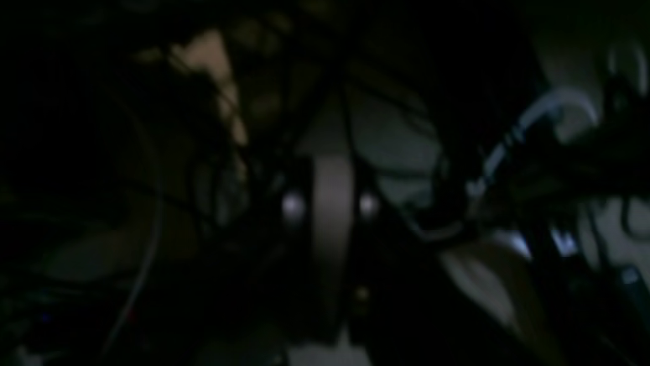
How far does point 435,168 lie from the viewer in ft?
2.389

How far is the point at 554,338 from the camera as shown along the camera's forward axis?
0.654 m

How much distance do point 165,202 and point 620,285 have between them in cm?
71.0

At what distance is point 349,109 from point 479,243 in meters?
0.302

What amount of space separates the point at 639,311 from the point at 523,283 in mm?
146

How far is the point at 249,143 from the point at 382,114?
234 mm

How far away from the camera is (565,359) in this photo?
643 mm

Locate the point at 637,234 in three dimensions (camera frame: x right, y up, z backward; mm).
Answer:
(456, -76, -664)

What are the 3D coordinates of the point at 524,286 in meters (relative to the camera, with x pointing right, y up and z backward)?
(0.300, -0.156, -0.678)

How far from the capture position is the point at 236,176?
79.1 cm

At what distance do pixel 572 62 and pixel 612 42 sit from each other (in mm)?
63

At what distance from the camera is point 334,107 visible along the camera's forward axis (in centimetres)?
78.4

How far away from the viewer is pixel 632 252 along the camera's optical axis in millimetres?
662

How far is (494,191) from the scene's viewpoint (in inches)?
26.74

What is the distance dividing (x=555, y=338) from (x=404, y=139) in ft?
1.230

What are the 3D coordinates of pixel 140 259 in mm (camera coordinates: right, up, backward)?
(-315, -131, -765)

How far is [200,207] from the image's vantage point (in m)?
0.787

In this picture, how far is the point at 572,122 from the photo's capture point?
68.5cm
